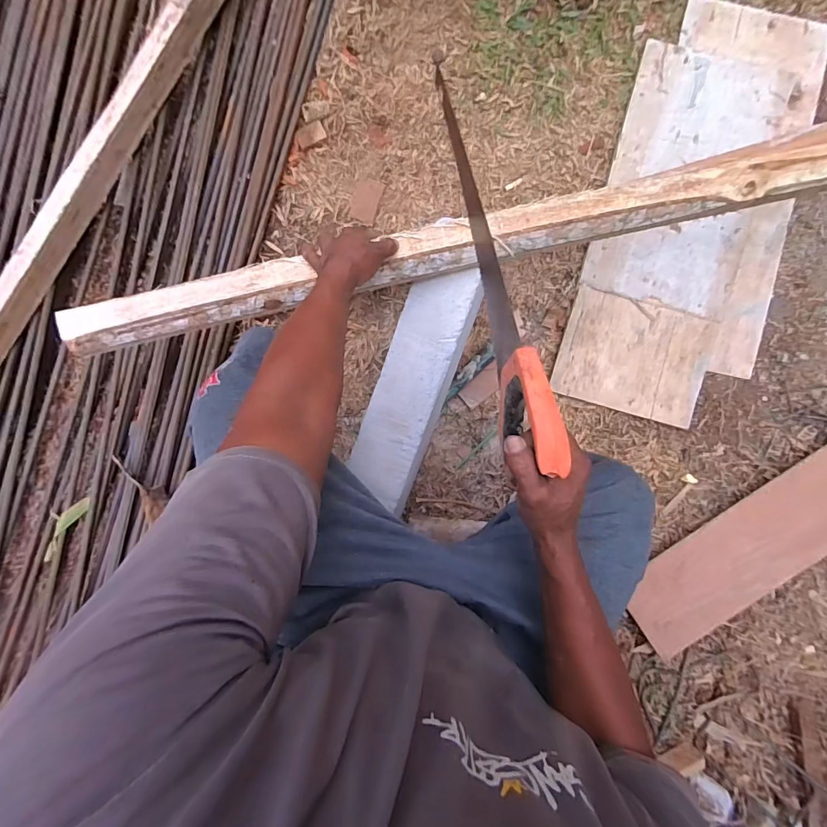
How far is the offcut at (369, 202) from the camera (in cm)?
87.0
